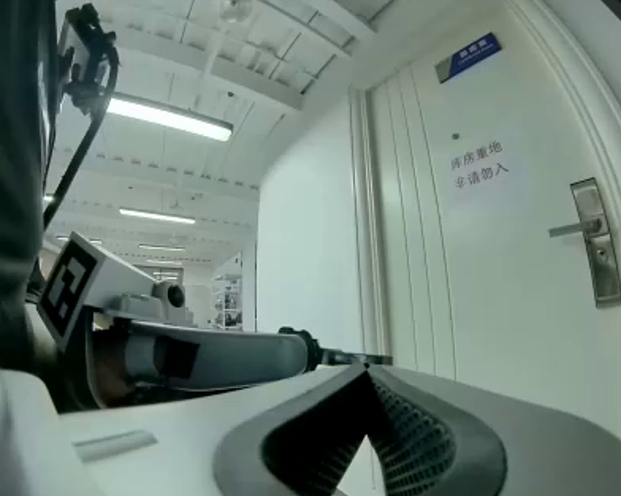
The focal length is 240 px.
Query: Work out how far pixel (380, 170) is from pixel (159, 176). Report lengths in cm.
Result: About 266.3 cm
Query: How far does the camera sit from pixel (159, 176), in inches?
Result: About 103.1 in
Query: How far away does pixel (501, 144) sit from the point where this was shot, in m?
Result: About 0.578 m
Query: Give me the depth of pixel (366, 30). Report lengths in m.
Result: About 1.198 m
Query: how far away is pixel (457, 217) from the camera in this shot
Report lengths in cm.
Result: About 69.6 cm
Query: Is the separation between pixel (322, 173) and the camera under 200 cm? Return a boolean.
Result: True
